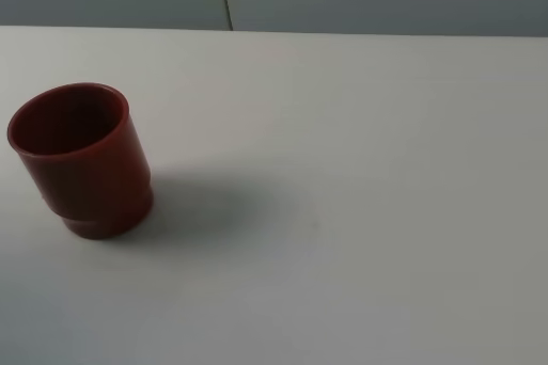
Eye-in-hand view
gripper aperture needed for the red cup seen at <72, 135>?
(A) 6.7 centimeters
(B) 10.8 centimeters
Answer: (A)
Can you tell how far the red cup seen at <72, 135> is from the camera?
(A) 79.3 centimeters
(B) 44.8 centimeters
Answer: (B)
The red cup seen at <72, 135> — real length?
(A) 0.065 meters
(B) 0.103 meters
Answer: (B)
